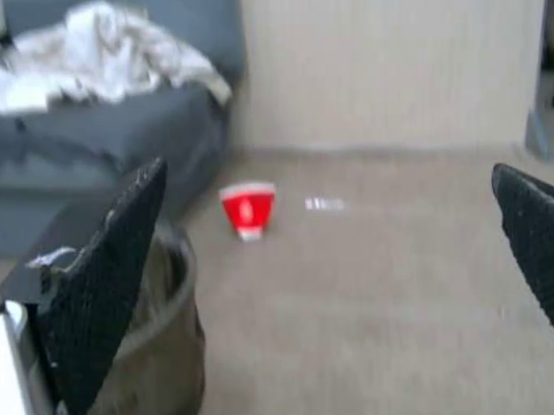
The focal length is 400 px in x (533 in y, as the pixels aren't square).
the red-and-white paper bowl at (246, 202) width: 12.3 cm
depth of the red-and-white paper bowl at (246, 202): 108.7 cm
